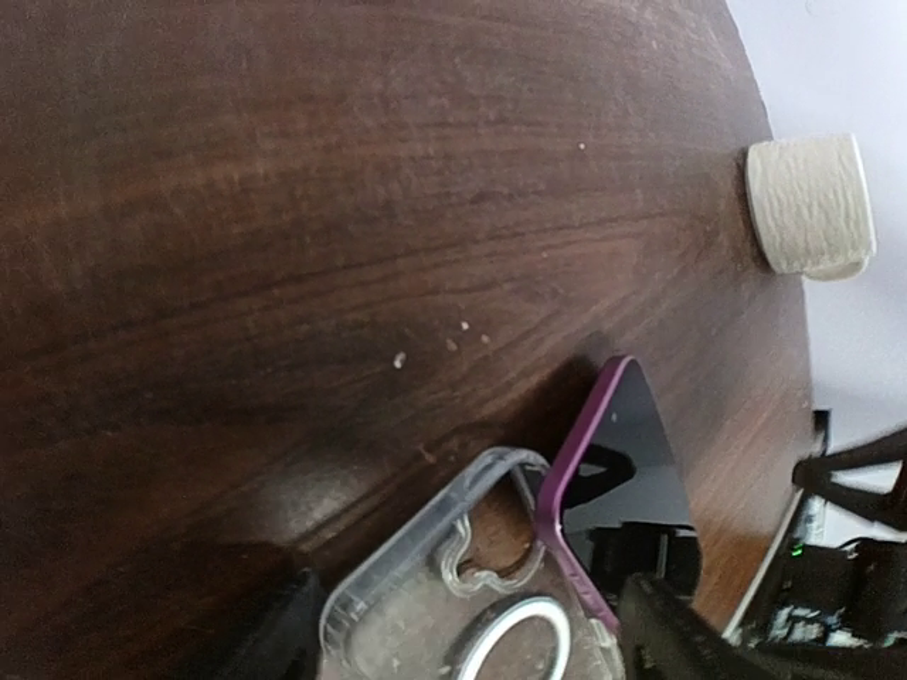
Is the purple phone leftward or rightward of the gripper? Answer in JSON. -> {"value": "right"}
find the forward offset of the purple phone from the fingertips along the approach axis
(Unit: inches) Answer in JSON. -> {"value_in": 1.8}
